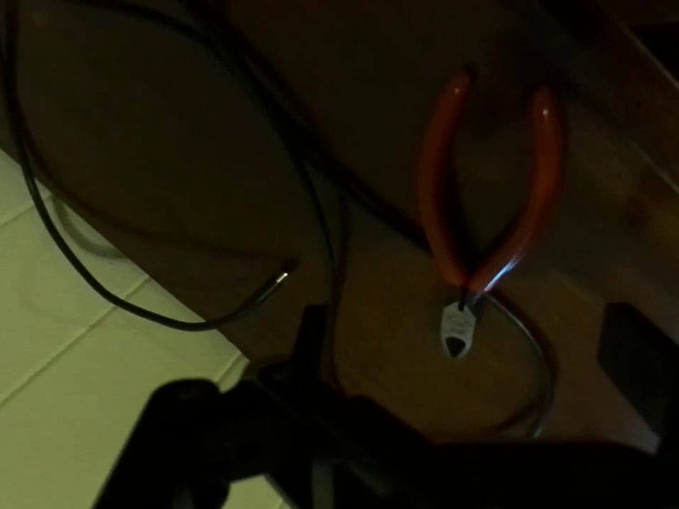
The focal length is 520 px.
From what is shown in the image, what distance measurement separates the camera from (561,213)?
18.0 centimetres

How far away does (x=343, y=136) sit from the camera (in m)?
0.21

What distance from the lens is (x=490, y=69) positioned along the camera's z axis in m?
0.16

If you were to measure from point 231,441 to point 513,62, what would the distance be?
134 millimetres

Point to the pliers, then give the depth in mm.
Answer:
[540,177], 174 mm

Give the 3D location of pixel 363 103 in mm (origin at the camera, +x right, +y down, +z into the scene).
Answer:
(9, -56, 194)

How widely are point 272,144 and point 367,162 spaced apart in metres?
0.04

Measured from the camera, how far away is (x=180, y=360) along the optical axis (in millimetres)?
344

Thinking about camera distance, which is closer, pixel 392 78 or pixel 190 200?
pixel 392 78

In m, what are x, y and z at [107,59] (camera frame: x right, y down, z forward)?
(-0.105, -0.089, 0.244)

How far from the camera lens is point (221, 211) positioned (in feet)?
0.89

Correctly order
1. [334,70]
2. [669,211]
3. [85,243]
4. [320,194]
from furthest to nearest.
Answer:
[85,243], [320,194], [334,70], [669,211]

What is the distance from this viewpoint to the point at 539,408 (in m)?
0.25

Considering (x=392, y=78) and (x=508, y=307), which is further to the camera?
(x=508, y=307)

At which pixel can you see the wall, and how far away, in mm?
[22,353], 304 mm

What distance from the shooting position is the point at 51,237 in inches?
13.02

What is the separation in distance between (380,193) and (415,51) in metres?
0.06

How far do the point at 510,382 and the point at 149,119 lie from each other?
215 millimetres

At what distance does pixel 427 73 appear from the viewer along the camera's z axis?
17.4 centimetres
